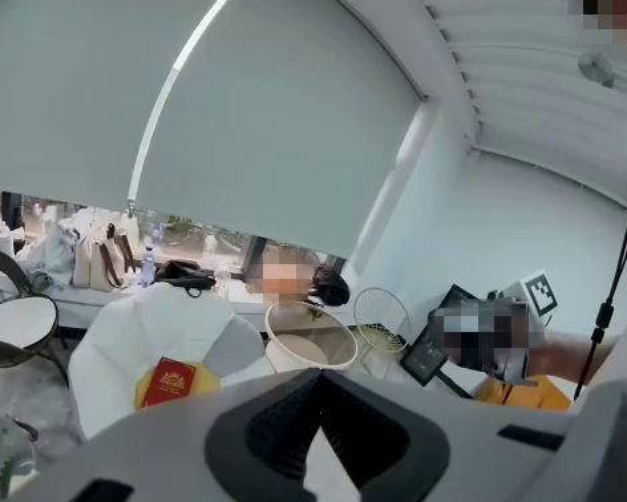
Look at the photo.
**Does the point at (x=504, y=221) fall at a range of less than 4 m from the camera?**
yes

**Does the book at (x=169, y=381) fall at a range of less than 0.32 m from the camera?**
no

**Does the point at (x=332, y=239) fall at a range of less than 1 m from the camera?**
no

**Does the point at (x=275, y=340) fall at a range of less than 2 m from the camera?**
yes

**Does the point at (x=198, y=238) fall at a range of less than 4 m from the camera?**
yes

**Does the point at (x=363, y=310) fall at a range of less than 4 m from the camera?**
yes

